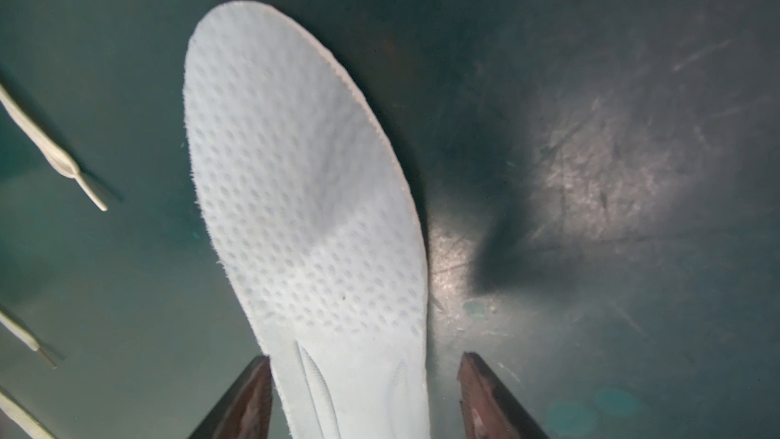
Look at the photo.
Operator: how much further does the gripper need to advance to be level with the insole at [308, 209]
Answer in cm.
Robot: 3.5 cm
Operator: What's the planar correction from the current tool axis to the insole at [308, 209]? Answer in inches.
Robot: 0.7 in left, then 1.3 in up
